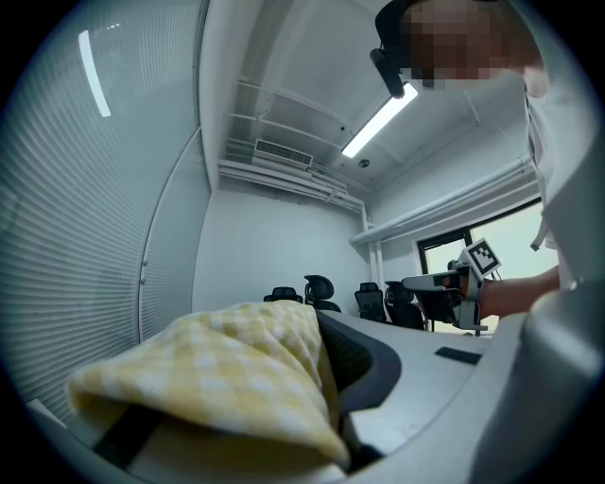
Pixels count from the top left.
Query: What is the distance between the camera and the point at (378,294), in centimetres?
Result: 225.4
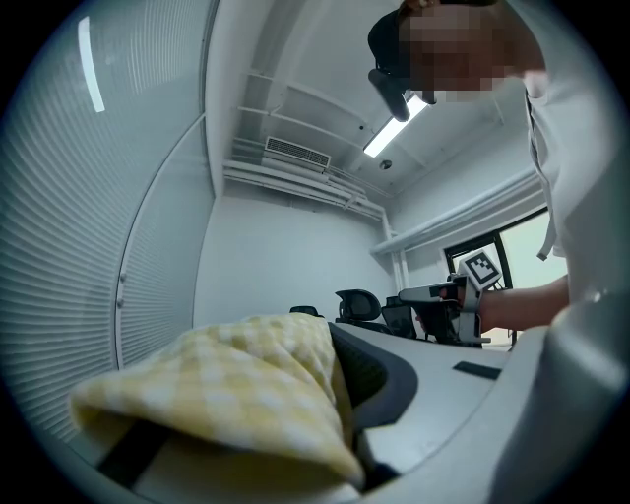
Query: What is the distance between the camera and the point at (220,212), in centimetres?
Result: 186.5
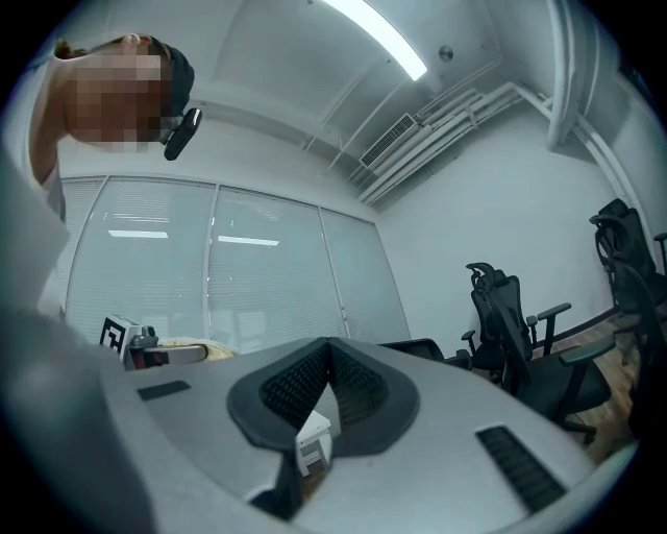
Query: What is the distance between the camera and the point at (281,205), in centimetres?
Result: 155.1
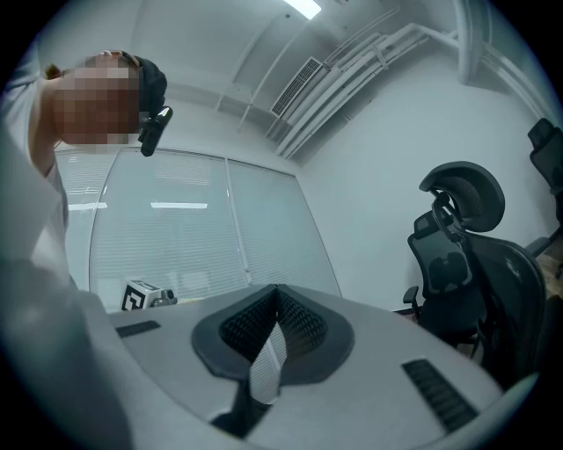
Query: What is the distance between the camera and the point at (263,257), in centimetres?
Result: 111.3
